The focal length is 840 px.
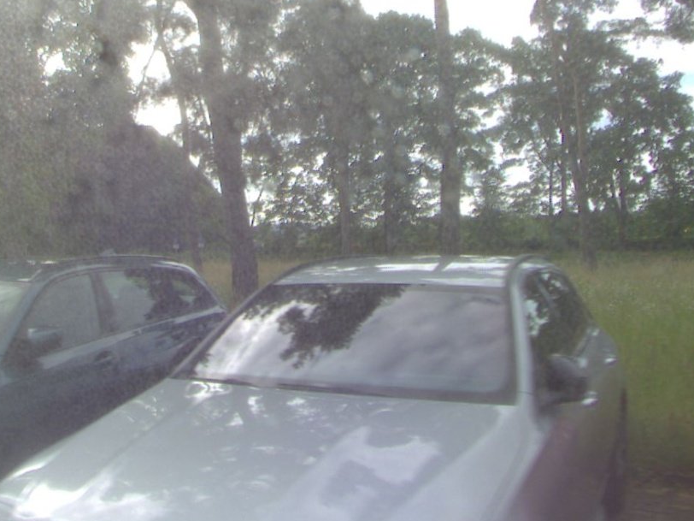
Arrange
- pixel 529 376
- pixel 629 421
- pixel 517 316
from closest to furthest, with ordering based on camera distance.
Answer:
pixel 529 376
pixel 517 316
pixel 629 421

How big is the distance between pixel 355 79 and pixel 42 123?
14.7m

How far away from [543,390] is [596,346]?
1.35 m

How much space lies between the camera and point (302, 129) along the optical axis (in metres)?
56.5

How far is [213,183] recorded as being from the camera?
11.7 metres

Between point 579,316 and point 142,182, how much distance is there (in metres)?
6.17

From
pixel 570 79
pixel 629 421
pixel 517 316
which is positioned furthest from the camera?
pixel 570 79

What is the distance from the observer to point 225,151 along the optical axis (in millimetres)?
12323

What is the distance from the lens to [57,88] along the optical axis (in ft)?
75.6

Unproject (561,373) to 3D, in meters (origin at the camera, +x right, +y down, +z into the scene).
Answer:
(0.77, 0.40, 3.33)

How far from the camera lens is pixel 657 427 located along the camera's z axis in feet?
20.1

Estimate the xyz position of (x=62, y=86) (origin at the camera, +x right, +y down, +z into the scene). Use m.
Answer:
(-8.20, -4.84, 23.24)

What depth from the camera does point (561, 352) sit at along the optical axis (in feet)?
13.0

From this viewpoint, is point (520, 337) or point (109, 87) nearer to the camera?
point (520, 337)

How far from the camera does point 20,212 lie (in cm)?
2333

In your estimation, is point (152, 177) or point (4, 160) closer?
point (152, 177)

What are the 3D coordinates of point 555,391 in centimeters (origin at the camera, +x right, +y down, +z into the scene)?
(76, 47, 336)

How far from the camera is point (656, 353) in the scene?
8933mm

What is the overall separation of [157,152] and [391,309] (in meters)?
6.56

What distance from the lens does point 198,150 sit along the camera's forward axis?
32.7 feet

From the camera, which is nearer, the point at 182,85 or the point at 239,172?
the point at 182,85

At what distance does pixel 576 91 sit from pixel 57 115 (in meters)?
34.3

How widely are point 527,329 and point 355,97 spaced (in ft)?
31.1
